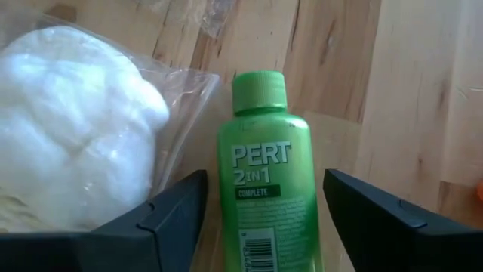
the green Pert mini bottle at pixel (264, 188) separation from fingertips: 2.6 centimeters
